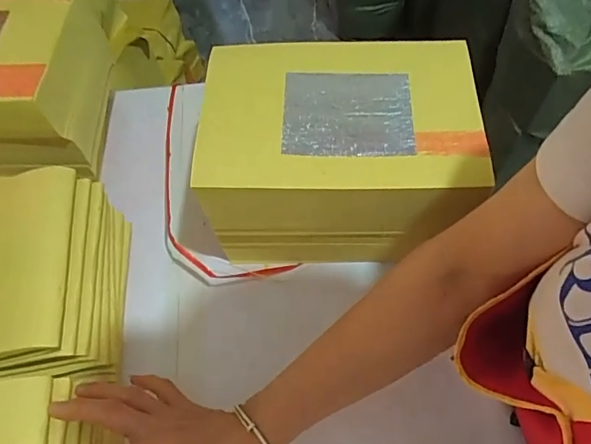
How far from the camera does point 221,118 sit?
0.399 m

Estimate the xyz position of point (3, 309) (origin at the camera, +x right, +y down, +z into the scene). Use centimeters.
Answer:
(-23.5, 7.0, 38.9)

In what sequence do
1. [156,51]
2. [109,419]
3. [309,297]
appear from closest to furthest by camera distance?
1. [109,419]
2. [309,297]
3. [156,51]

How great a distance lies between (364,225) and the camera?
429 mm

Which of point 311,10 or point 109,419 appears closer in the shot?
point 109,419

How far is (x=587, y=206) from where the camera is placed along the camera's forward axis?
237mm

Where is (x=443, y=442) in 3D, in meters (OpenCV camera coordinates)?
(0.124, 0.185, 0.403)

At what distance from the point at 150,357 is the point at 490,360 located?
1.017 feet

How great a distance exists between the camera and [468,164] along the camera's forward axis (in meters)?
0.373

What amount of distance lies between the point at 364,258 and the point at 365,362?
172 millimetres

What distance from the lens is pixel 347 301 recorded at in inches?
19.11

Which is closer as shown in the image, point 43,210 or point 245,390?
point 43,210

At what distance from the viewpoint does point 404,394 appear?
40.6cm

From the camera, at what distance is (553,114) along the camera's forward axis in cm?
94.4

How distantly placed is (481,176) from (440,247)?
0.275 ft

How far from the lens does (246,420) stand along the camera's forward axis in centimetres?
33.9

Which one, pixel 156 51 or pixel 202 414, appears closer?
pixel 202 414

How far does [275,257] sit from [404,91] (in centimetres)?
20.3

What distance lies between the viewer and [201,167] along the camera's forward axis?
377 mm

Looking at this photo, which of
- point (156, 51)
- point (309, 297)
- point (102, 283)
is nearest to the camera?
point (102, 283)

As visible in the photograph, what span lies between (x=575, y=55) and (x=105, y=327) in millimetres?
894

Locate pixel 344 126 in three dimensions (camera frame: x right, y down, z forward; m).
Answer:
(0.041, -0.080, 0.401)

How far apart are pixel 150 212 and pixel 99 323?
185mm
